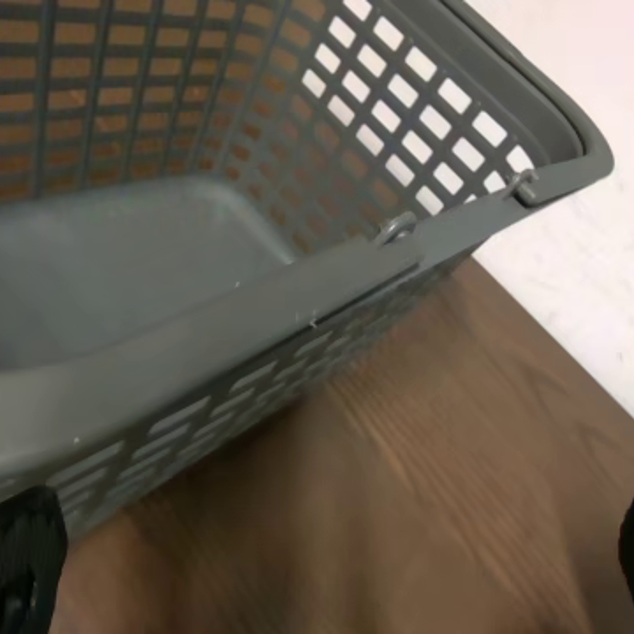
**What's the range from the camera to the grey basket near (50,340) (cm)?**
37.0 cm

**Which way should I jog the tool to line it up with the grey basket near (50,340), left or right?**
left

